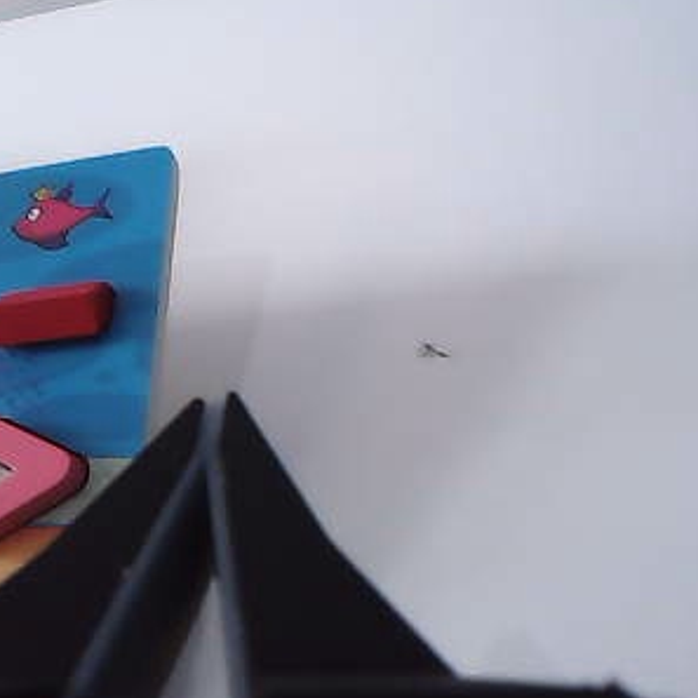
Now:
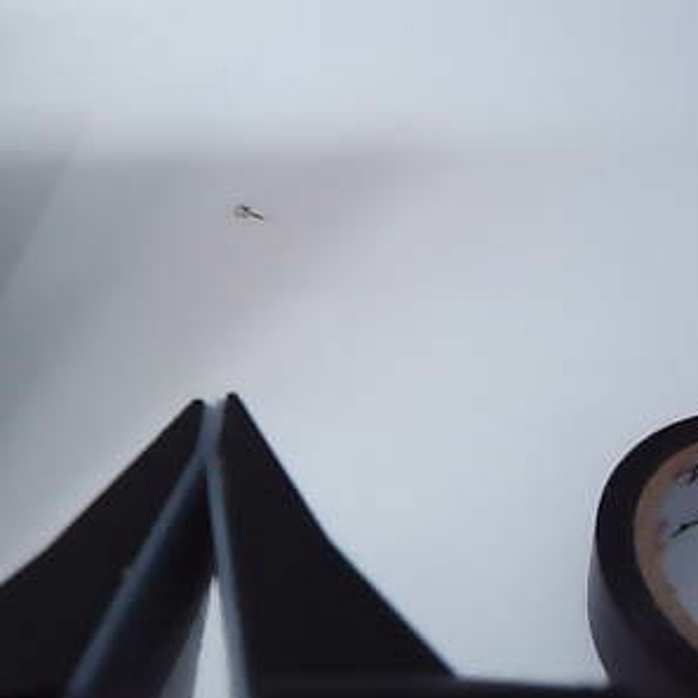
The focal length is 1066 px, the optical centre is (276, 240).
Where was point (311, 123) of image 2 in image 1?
[478, 244]
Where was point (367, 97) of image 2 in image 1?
[529, 209]
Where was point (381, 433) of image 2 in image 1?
[593, 581]
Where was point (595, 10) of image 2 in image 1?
out of view
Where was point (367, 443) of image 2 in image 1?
[580, 592]
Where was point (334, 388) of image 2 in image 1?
[541, 536]
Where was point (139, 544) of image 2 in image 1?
on the gripper
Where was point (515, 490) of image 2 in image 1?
out of view
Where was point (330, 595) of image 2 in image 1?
on the gripper
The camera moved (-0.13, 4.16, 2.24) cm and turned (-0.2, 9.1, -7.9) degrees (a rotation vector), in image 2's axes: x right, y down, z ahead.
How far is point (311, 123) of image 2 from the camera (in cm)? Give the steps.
In image 1: (478, 244)
Lens distortion: small
Without the rotation = (478, 244) rotated by (0.2, -9.1, 7.9) degrees = (305, 256)
Disparity in y = 256 - 123 = 133 px
Pixels from centre = 256 - 240 = 16 px
Depth = (focal length * move down - pixels from centre * move ahead) / disparity = (1066 * 4.16 - 16 * 2.24) / 133 = (4434.56 - 35.84) / 133 = 4398.72 / 133 = 33.1 cm
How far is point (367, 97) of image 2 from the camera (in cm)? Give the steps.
In image 1: (529, 209)
Lens distortion: small
Without the rotation = (529, 209) rotated by (0.2, -9.1, 7.9) degrees = (358, 229)
Disparity in y = 229 - 97 = 132 px
Pixels from centre = 229 - 240 = -11 px
Depth = (focal length * move down - pixels from centre * move ahead) / disparity = (1066 * 4.16 - (-11) * 2.24) / 132 = (4434.56 - (-24.64)) / 132 = 4459.2 / 132 = 33.8 cm
